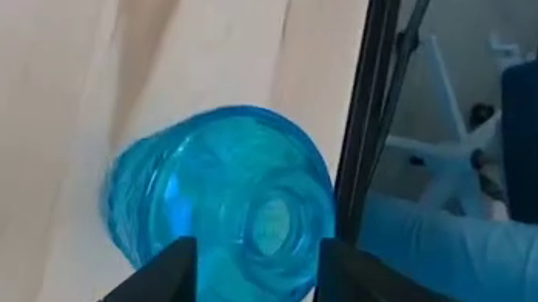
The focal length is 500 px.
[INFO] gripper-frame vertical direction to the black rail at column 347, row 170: Down.
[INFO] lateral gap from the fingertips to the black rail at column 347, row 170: Right: 5.9 centimetres.
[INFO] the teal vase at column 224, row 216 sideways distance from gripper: Left: 0.9 centimetres.
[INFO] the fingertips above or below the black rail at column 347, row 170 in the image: Below.
